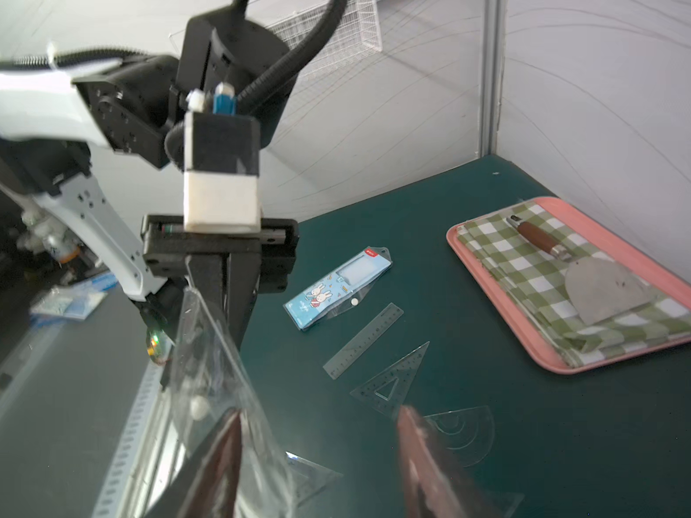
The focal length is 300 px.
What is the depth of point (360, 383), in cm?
44.6
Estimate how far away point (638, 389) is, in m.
0.349
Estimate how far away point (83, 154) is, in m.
0.373
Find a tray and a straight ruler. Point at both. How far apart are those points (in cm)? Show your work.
Tray: at (602, 238), depth ≈ 49.5 cm
Straight ruler: at (356, 346), depth ≈ 49.3 cm
Difference across the image ≈ 44.5 cm
Depth difference = 49.5 - 49.3 = 0.2 cm
Distance = √(difference across the image² + depth difference²) = √(44.5² + 0.2²) = 44.5 cm
